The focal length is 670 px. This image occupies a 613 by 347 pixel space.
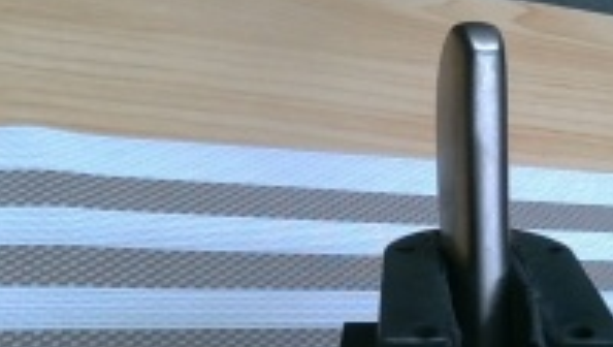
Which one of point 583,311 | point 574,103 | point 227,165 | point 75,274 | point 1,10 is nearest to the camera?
point 583,311

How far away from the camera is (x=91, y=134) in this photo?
0.20m

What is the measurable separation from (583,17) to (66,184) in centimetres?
21.8

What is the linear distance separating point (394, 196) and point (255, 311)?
0.06 metres

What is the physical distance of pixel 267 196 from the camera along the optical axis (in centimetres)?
19.5

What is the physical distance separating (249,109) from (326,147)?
0.03m

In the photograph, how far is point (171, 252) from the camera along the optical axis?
0.18m

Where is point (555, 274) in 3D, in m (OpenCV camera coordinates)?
(0.034, 0.014, 0.088)

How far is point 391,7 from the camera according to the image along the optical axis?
10.29 inches

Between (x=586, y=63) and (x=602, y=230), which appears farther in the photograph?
(x=586, y=63)

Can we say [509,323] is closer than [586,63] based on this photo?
Yes

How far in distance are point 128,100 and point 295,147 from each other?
0.05m

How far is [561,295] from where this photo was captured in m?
0.08

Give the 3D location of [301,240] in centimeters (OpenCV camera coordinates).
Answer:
(-0.1, 1.9, 18.8)

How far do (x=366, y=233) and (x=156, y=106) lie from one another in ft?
0.24

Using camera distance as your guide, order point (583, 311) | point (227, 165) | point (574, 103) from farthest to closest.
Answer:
point (574, 103) > point (227, 165) > point (583, 311)

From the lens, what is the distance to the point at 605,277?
198 mm

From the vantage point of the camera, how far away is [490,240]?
0.09m

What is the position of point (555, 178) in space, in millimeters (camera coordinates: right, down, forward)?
(85, 1, 221)

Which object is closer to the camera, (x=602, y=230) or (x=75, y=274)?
(x=75, y=274)

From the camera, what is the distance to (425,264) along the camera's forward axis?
9.5 centimetres

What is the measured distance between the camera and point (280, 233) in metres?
0.19

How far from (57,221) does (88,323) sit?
0.098ft
